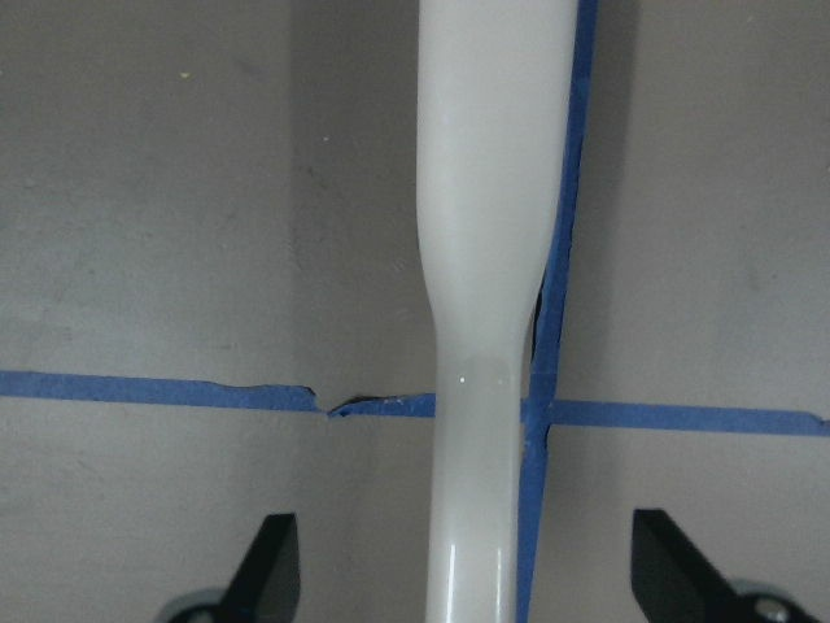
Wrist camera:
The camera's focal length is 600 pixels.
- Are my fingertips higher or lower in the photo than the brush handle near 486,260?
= lower
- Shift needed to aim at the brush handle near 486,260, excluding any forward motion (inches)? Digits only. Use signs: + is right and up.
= [0.2, 2.8]
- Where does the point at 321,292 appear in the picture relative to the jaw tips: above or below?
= above
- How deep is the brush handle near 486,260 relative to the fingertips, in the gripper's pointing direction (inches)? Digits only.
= 0.2
